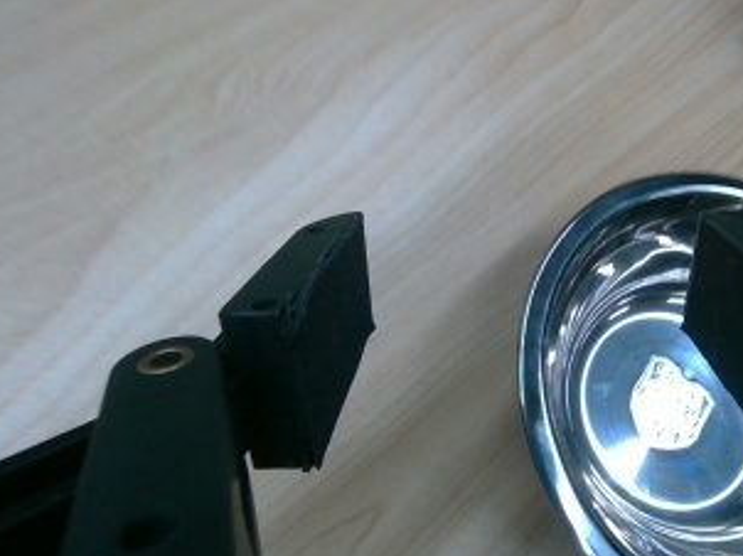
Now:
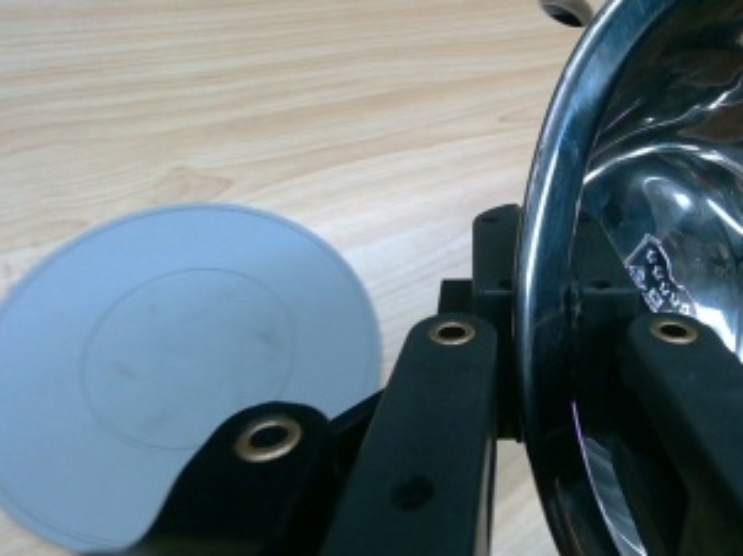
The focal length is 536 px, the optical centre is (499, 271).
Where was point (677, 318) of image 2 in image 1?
on the gripper
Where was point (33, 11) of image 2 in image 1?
out of view
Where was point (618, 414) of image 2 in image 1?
on the gripper
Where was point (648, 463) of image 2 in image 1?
on the gripper
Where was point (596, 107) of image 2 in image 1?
moved
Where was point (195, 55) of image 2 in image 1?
out of view
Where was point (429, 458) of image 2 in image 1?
on the gripper
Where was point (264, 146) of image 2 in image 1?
out of view
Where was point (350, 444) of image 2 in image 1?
on the gripper
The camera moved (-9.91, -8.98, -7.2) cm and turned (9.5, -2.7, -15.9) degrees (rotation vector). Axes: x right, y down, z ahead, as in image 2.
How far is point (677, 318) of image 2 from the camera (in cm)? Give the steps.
Match in image 1: it moves with the camera, so can't triangulate
Estimated depth ≈ 8.2 cm
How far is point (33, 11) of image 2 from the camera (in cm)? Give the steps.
Match in image 1: out of view, so can't triangulate
Estimated depth ≈ 29.9 cm
